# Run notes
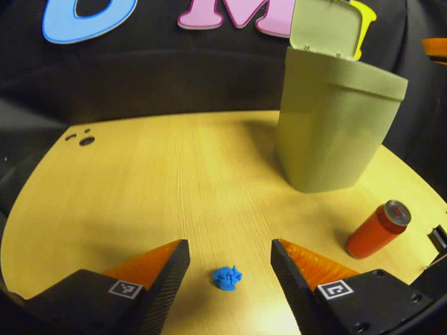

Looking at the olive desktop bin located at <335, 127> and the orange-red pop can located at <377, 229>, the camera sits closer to the orange-red pop can.
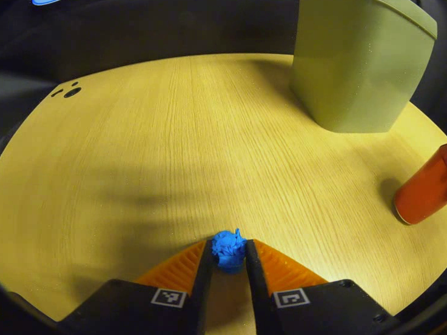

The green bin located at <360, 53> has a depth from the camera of 0.142m.
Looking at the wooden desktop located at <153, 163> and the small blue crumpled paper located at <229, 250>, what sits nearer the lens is the small blue crumpled paper.
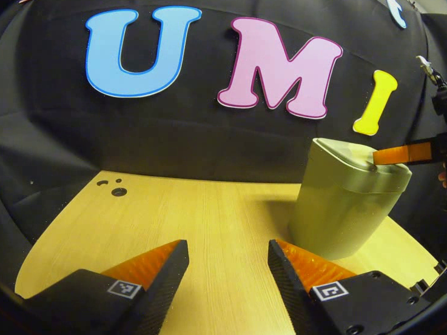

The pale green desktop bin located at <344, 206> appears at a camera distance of 0.286m.
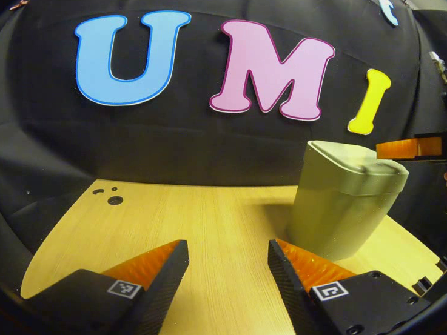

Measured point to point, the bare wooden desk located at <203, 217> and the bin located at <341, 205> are 0.364m apart.
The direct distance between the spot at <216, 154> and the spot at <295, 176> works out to 0.307m.
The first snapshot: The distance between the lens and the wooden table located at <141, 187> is 0.346m.
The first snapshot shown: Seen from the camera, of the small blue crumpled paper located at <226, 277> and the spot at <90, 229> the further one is the spot at <90, 229>.
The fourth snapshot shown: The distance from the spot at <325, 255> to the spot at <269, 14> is 0.688m.
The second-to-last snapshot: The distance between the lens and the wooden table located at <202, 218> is 0.504m.
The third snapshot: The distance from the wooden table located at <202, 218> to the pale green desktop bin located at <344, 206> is 0.353m.
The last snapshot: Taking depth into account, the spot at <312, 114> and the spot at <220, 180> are 0.387m apart.
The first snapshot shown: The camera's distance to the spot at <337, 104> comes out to 0.218m.
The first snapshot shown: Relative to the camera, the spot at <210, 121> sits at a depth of 0.561m.
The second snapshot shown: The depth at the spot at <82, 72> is 0.400m.
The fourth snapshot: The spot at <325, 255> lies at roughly 0.344m from the camera.
